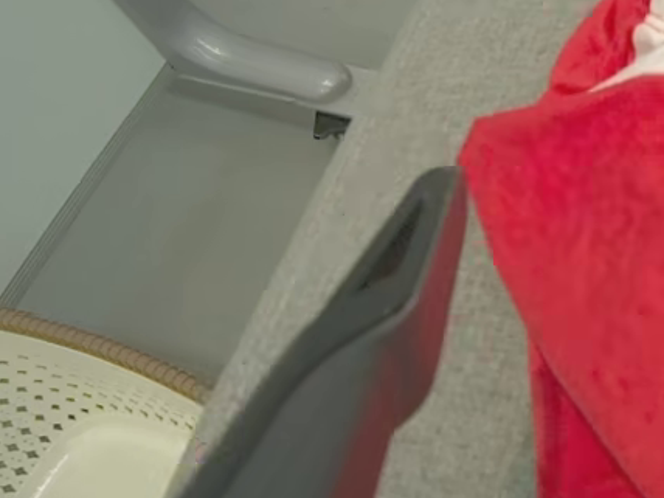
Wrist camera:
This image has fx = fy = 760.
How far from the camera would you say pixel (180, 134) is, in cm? 69.1 centimetres
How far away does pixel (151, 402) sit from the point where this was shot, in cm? 52.5 centimetres
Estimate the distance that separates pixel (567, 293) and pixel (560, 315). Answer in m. 0.004 metres
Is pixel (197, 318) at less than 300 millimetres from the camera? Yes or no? no
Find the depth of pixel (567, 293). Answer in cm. 13.7 centimetres
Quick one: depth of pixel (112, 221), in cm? 67.3 centimetres
